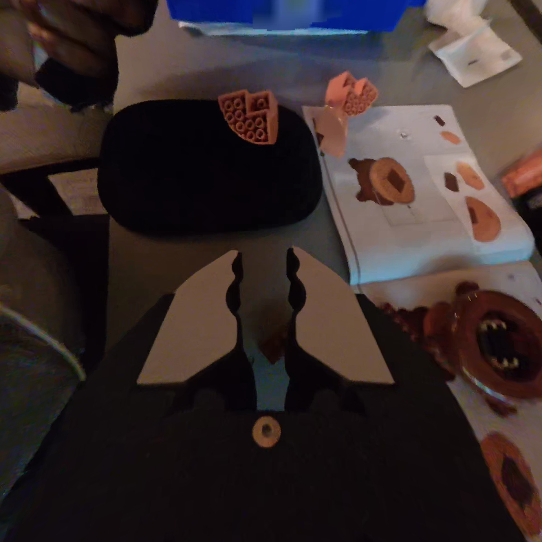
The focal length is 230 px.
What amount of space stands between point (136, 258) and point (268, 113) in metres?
0.151

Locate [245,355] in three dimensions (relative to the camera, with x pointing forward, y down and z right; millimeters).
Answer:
(165, 60, -18)

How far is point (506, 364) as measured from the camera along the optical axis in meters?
0.161

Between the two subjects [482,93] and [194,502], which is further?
[482,93]

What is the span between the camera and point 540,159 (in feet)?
0.704

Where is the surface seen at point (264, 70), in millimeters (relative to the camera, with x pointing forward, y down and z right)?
(260, -223, -8)

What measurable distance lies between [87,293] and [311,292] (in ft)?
0.638

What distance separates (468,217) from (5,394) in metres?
0.357

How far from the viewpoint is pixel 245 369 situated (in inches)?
6.40

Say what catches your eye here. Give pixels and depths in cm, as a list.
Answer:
- open instruction booklet (435, 233): 20.9 cm

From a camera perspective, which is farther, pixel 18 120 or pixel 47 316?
pixel 18 120

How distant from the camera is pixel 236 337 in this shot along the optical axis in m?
0.075

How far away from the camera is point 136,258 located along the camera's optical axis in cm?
17.8

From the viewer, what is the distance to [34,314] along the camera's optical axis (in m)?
0.141

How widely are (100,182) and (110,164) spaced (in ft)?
0.057

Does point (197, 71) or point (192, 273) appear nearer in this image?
point (192, 273)

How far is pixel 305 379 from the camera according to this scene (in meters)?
0.072

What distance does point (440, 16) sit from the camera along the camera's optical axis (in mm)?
319
